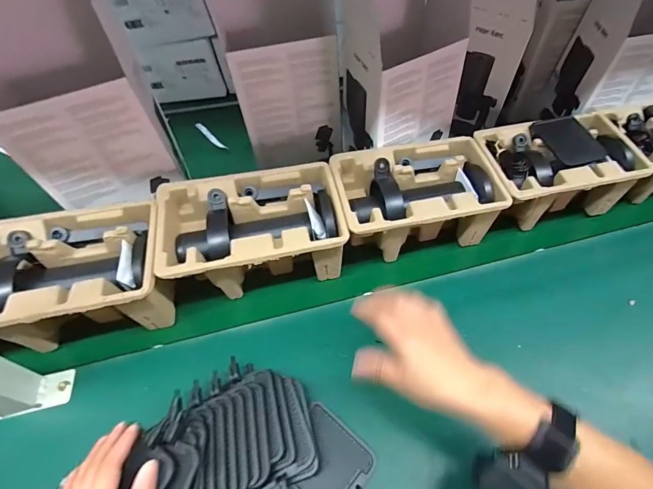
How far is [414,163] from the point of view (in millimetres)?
547

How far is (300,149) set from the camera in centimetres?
64.2

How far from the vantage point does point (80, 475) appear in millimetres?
391

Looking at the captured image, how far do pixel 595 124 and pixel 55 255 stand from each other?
0.795 metres

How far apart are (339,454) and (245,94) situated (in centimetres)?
47.5

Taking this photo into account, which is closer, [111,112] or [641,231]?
[111,112]

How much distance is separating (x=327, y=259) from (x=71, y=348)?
34.5 cm

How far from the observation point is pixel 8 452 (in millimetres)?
444

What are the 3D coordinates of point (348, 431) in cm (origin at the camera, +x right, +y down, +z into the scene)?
(2.7, 21.3, 42.3)

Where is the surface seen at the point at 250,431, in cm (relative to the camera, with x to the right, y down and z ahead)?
(-7.8, 19.8, 40.5)

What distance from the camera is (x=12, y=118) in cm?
43.8

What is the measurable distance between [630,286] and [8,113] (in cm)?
82.3

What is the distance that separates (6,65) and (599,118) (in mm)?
825

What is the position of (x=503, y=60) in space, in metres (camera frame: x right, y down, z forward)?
(0.279, -0.288, 0.557)

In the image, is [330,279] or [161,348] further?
[330,279]

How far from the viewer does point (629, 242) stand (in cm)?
54.7

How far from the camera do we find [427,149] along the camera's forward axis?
0.554 m

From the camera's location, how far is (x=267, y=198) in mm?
538

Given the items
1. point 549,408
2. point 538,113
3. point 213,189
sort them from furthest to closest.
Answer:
point 538,113
point 213,189
point 549,408

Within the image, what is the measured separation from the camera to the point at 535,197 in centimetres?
49.5

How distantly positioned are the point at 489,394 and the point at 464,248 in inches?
11.96

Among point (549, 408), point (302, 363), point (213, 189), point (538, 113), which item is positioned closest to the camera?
point (549, 408)
